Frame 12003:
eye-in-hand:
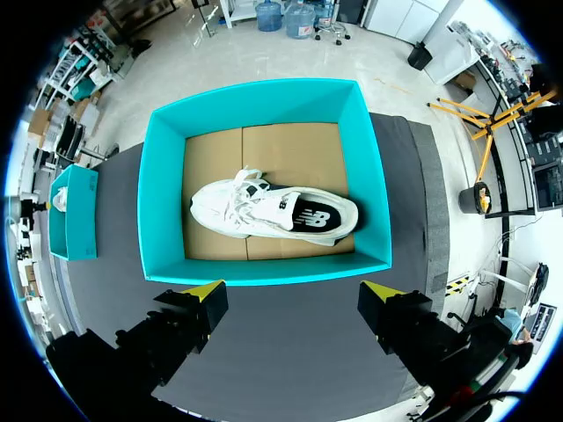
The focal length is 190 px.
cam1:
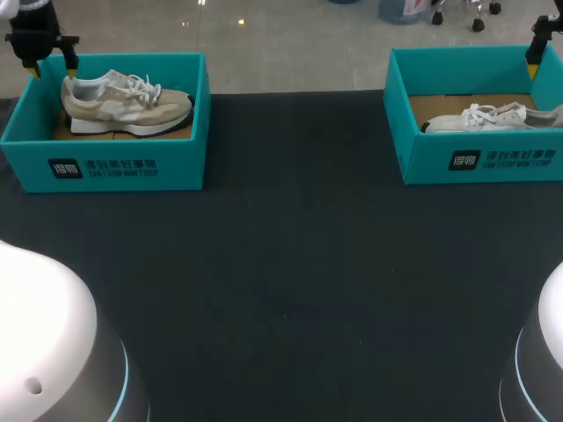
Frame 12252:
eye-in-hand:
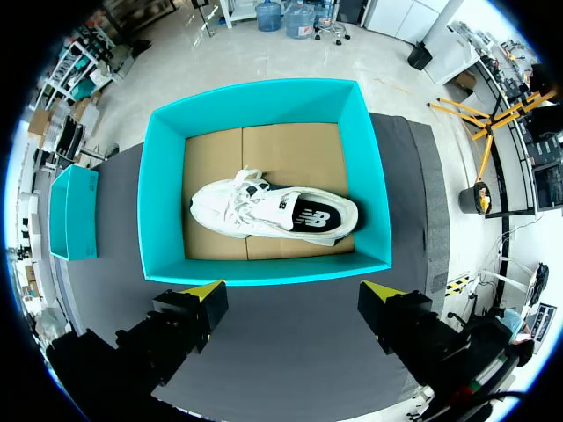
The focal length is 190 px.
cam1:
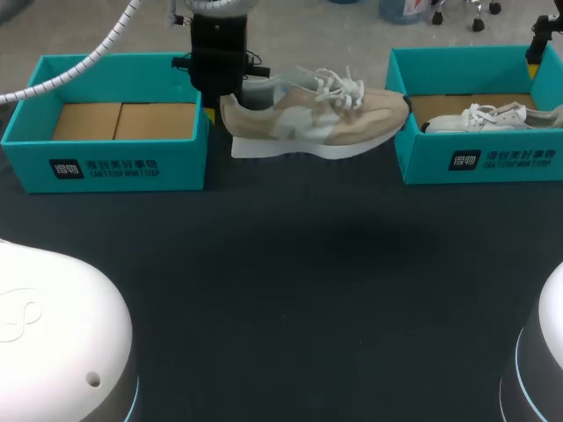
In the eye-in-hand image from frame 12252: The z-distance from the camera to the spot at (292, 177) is 358 millimetres.
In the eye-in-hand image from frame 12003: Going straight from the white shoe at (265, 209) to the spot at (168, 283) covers 322 millimetres.
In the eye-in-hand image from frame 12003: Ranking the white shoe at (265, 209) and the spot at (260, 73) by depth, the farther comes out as the spot at (260, 73).
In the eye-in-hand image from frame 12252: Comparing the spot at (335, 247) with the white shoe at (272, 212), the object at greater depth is the spot at (335, 247).
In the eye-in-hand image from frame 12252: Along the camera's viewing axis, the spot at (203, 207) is 288 millimetres out.
